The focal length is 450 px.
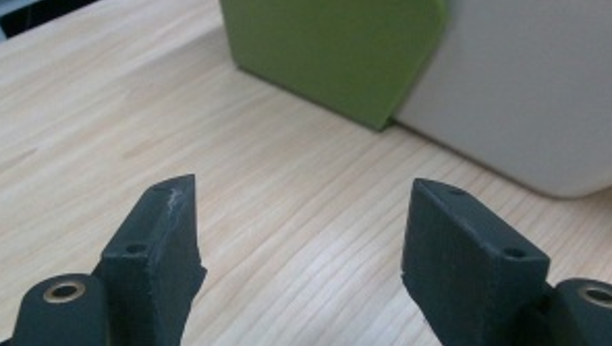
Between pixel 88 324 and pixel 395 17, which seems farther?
pixel 395 17

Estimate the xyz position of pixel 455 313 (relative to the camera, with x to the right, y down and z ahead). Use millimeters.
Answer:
(28, 27, 86)

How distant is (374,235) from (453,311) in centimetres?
9.7

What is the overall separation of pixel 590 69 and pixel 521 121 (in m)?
0.032

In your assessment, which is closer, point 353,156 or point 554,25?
point 554,25

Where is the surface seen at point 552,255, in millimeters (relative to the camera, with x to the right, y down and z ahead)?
(89, 31, 172)

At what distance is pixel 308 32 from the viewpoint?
8.92 inches

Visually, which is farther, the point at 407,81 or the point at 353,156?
the point at 353,156

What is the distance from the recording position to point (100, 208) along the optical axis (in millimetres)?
211

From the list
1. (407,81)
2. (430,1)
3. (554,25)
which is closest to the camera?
(554,25)

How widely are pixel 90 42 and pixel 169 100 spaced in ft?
0.439

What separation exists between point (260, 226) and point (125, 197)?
0.074 meters

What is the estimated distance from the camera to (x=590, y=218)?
0.598 feet

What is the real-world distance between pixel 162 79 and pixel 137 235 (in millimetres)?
240

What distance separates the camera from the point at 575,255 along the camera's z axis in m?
0.171

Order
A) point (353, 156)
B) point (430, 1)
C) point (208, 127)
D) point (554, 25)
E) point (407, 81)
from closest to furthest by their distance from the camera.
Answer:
point (554, 25) < point (430, 1) < point (407, 81) < point (353, 156) < point (208, 127)

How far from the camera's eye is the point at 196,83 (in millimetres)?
288

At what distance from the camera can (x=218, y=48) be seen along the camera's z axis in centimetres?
32.0

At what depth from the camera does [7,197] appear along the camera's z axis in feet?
0.731

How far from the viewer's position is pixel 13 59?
0.350m

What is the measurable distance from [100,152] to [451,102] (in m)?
0.184

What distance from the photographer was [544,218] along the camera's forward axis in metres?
0.184

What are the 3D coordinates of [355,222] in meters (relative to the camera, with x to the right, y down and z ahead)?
(0.020, 0.021, 0.191)
